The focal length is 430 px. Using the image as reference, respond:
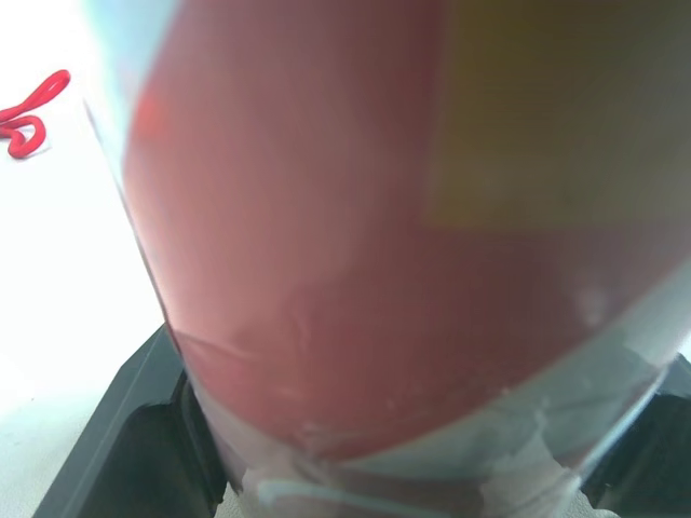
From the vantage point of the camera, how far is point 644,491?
6.2cm

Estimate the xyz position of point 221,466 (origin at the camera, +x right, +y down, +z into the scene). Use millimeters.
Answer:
(-21, 34, 69)

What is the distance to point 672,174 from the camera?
0.05 meters

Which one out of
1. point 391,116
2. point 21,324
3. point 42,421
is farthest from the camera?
point 21,324

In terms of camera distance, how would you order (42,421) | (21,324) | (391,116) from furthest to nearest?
(21,324) > (42,421) > (391,116)

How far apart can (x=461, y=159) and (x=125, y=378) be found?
0.06 meters

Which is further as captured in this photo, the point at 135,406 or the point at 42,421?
the point at 42,421

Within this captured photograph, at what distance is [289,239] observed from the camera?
0.05 metres

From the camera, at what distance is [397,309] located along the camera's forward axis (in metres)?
0.05

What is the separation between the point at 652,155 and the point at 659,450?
0.04m

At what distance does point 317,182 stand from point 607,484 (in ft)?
0.22

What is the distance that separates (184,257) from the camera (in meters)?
0.06

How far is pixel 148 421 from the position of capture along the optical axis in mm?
61

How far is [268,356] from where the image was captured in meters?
0.06

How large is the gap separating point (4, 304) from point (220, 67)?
138mm

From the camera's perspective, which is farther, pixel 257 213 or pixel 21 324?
pixel 21 324

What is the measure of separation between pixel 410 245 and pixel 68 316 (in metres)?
0.13

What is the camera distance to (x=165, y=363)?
0.218ft

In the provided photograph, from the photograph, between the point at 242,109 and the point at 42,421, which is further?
the point at 42,421

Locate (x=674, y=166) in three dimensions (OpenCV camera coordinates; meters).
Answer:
(0.040, -0.011, 0.051)

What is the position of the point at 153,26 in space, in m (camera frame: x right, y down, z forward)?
(-0.023, -0.028, 0.051)

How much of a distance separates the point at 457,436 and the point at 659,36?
54 millimetres

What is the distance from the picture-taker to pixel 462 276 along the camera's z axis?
5.3 cm
